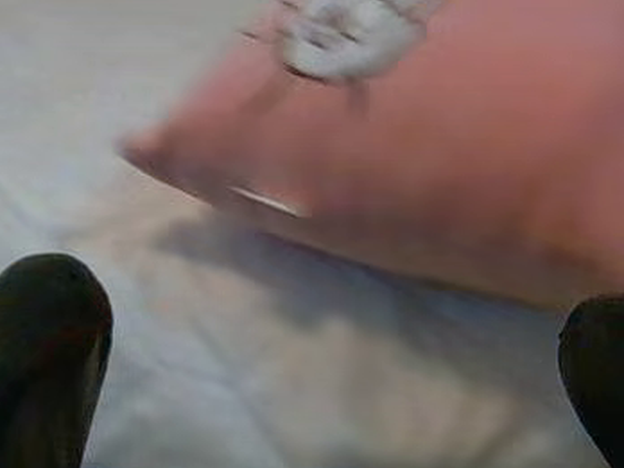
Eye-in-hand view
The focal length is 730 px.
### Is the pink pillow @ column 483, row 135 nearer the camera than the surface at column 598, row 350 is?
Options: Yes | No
No

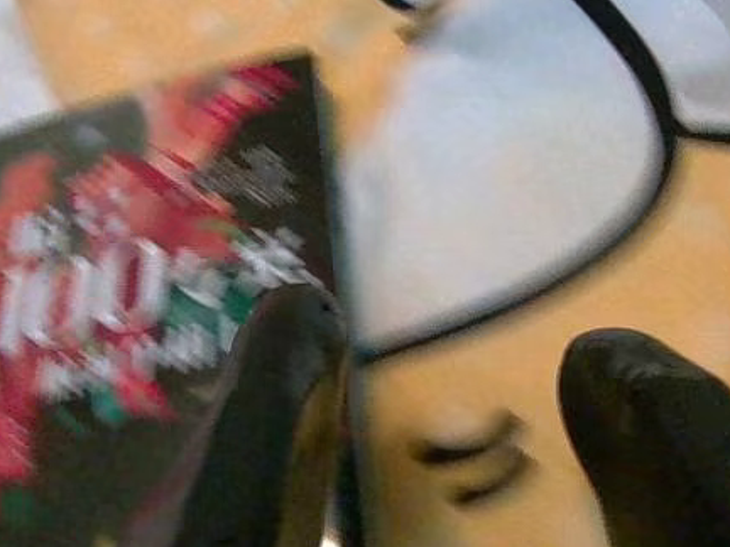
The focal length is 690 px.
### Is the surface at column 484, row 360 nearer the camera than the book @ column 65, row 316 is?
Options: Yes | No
Yes

